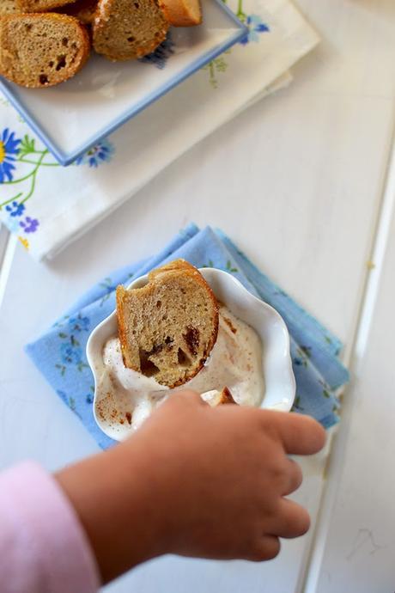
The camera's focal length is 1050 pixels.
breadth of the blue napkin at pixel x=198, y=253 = 127 mm
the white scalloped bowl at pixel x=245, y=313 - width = 101 mm
